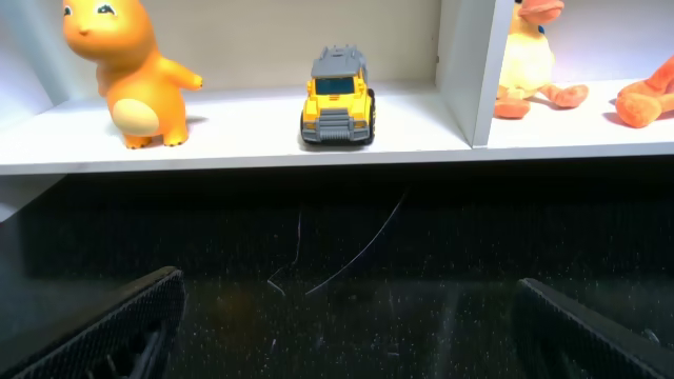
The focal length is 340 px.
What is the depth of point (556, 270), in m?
0.287
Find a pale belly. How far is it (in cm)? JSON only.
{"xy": [134, 116], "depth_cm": 30.5}
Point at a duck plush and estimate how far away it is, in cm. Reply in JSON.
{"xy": [524, 80], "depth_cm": 32.0}
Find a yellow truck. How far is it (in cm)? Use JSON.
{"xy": [340, 112], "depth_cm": 26.9}
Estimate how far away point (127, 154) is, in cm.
32.6
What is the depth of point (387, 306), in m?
0.270
